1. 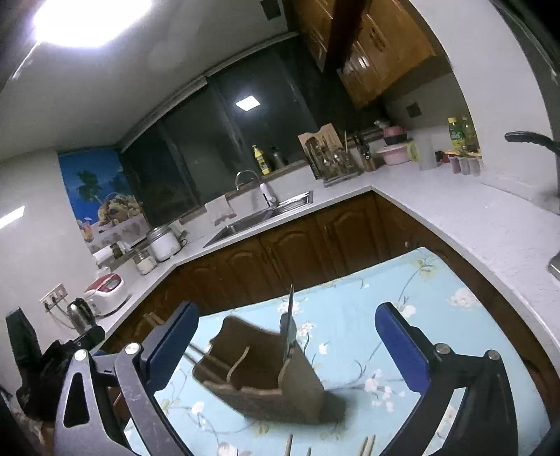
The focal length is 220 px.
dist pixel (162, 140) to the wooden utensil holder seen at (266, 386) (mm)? 2371
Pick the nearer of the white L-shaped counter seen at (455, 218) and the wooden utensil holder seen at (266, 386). wooden utensil holder
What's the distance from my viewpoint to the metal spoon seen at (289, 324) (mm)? 220
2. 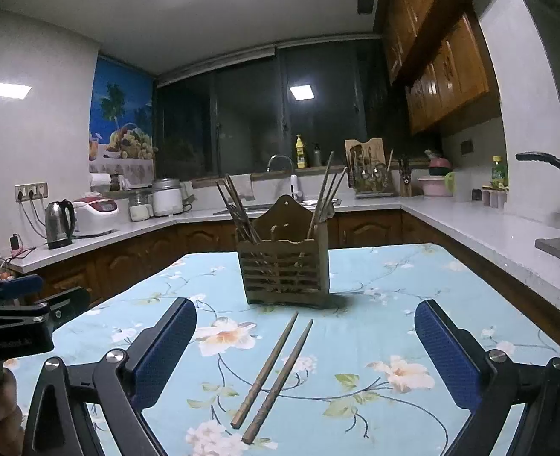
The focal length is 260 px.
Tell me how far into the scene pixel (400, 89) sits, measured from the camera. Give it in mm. 1790
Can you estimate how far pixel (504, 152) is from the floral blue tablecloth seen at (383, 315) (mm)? 1218
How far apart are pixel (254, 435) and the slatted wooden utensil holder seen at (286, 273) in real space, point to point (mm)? 275
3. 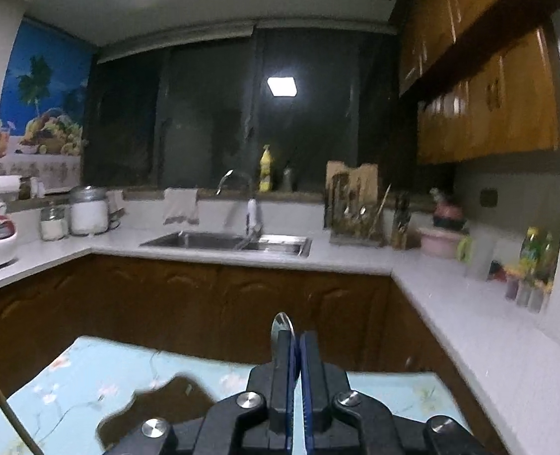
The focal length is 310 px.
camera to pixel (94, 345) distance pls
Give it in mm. 548
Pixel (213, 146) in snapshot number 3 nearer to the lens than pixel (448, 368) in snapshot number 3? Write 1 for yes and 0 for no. 0
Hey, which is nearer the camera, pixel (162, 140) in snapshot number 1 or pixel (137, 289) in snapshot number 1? pixel (137, 289) in snapshot number 1
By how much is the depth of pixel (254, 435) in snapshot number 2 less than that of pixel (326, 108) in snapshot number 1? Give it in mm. 1363
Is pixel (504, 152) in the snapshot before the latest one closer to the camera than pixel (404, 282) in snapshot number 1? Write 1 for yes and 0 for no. 0
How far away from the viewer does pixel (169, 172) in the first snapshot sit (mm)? 1944
